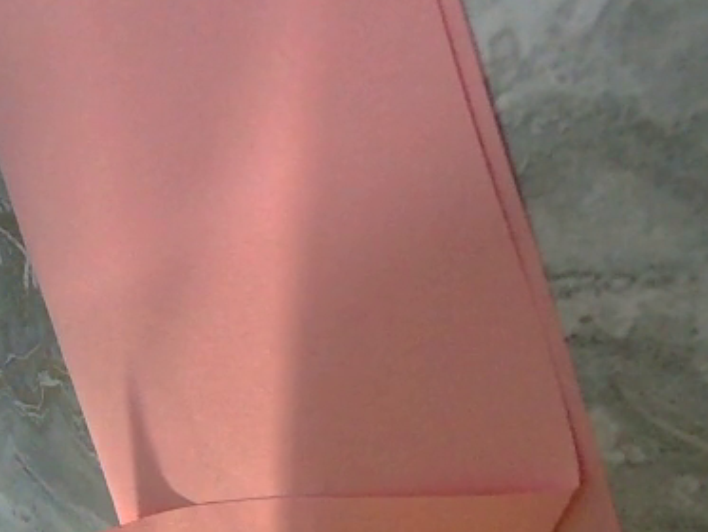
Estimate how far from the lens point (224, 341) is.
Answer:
3.7 in.
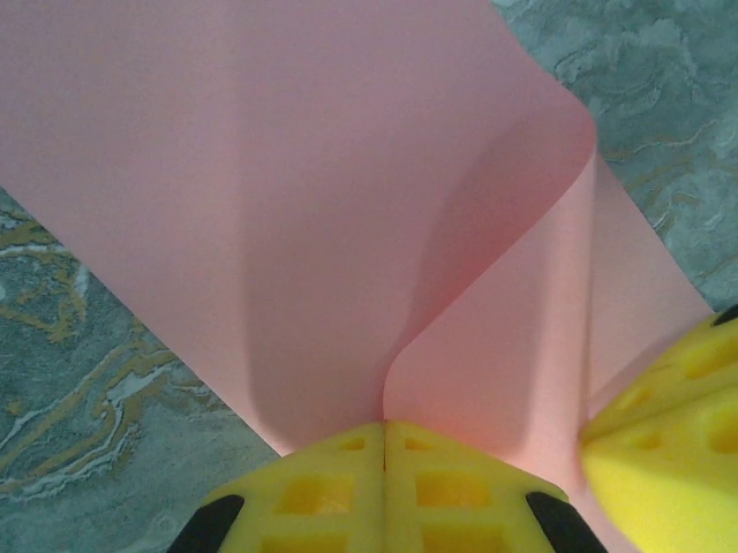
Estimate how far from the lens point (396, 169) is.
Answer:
3.7 in.
